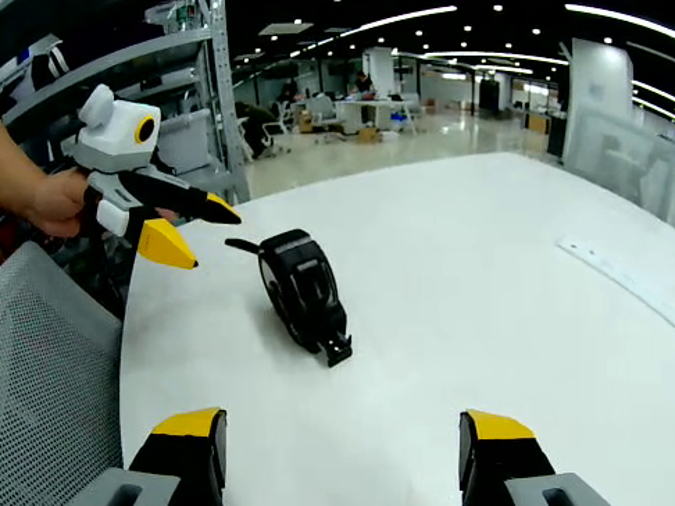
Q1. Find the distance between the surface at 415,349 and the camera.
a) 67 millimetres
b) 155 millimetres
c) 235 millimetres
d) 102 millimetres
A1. c

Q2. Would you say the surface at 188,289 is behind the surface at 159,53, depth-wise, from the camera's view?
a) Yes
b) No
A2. b

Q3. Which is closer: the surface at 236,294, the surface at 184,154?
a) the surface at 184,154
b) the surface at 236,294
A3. b

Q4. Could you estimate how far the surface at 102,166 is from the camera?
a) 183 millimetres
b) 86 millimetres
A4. a

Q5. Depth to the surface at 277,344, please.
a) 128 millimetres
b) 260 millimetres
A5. b

